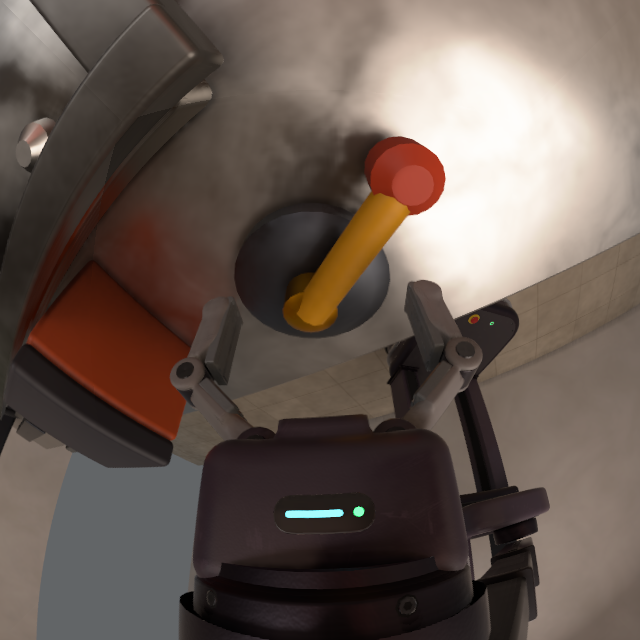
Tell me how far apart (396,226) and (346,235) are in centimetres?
2.1

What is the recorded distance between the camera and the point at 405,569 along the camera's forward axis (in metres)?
0.034

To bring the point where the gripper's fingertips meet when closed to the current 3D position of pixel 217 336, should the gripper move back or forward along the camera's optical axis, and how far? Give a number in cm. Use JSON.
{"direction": "back", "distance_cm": 2.0}

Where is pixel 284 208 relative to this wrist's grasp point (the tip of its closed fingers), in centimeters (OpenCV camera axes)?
(-1.9, -5.0, 2.3)

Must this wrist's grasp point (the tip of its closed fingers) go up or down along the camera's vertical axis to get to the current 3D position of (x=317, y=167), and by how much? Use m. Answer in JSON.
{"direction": "up", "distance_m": 0.067}

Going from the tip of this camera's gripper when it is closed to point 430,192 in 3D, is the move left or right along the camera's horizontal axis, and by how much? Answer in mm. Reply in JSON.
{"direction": "right", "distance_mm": 40}

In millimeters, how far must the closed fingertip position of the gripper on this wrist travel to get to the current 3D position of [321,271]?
16

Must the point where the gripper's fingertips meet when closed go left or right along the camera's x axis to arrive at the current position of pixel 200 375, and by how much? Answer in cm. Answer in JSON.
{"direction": "left", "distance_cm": 3.9}

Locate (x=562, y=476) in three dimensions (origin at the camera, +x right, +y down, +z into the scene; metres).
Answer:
(1.376, 0.888, 1.085)

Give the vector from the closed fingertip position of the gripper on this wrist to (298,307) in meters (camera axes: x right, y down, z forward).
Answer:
(-0.011, 0.002, 0.021)

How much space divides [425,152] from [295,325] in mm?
102

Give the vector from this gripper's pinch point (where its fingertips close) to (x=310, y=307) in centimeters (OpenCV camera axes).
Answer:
(-0.5, 0.2, 1.7)

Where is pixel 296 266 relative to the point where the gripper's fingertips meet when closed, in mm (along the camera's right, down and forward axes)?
(-13, -20, 30)

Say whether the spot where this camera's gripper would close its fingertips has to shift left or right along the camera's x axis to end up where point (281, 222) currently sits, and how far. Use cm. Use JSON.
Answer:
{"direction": "left", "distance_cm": 1.9}

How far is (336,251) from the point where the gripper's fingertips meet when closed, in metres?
0.022

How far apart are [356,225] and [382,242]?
0.013 metres

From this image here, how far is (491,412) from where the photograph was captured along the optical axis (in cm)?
161.5

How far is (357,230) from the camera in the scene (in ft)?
0.364

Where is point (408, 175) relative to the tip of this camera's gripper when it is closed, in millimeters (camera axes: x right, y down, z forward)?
(31, -43, -28)

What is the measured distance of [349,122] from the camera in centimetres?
11.4
